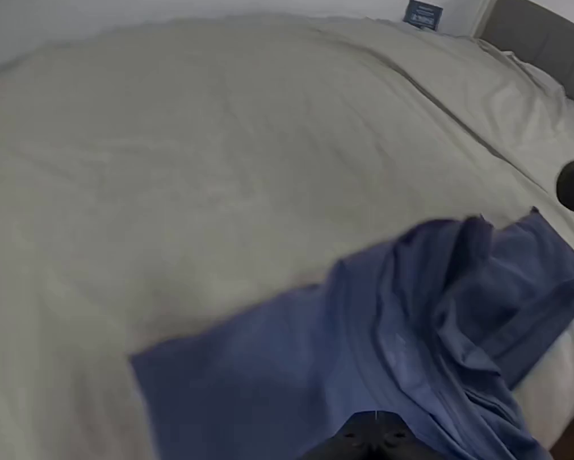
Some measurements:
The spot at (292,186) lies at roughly 31.0 cm from the camera.
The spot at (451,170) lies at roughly 36.8 cm from the camera.
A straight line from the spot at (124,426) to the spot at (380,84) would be 56.9 cm long.
